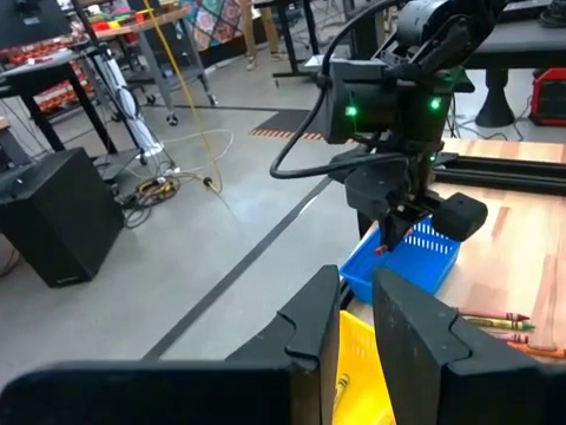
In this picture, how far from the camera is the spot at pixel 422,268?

51.8 centimeters.

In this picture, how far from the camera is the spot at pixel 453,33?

31.0 centimeters.

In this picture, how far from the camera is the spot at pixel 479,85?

305.0 centimeters.

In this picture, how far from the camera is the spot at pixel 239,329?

161.6 centimeters.

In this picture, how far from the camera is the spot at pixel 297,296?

8.4 centimeters.

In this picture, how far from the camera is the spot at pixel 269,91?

430.9 centimeters.

